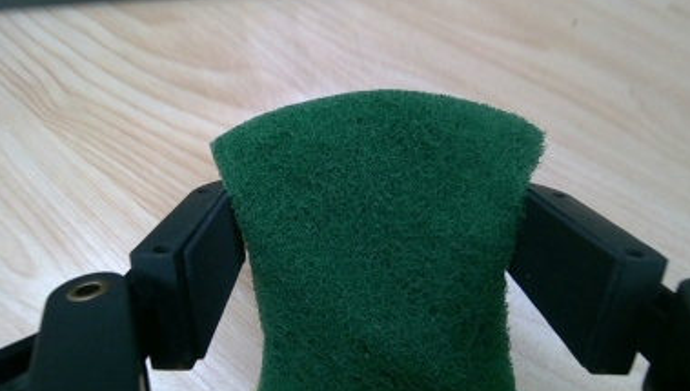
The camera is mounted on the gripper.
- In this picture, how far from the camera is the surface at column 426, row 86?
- around 189 millimeters
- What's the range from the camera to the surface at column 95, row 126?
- around 183 millimeters
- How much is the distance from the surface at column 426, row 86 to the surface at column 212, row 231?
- around 141 millimeters
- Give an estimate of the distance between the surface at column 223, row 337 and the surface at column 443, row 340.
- around 97 millimeters
